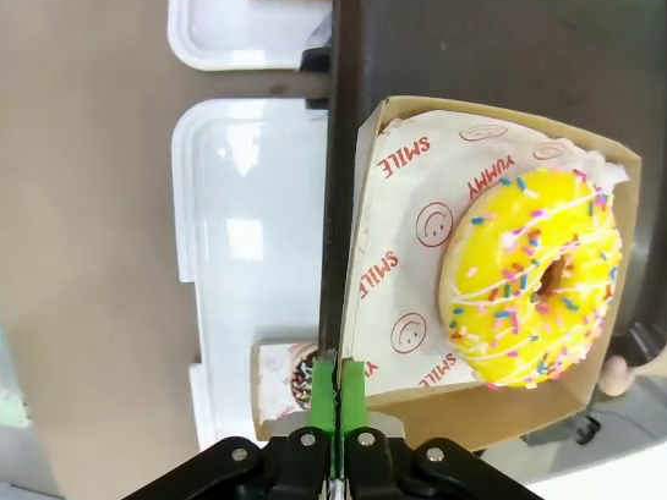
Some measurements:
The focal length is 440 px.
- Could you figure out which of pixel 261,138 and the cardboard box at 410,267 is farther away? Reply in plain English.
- Between pixel 261,138 and the cardboard box at 410,267, the greater distance from the camera belongs to pixel 261,138.
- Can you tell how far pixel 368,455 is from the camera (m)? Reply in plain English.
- Pixel 368,455 appears at a camera distance of 0.095 meters.
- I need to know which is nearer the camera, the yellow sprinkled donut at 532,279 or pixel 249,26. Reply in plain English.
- Of the yellow sprinkled donut at 532,279 and pixel 249,26, the shallower in depth is the yellow sprinkled donut at 532,279.
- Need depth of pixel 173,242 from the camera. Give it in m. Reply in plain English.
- Measured from the camera, pixel 173,242 is 0.447 meters away.
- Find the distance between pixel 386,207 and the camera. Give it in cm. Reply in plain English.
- From the viewpoint of this photo, pixel 386,207 is 15.6 centimeters away.
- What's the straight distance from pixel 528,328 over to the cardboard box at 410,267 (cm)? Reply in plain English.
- Pixel 528,328 and the cardboard box at 410,267 sit about 5.0 centimeters from each other.
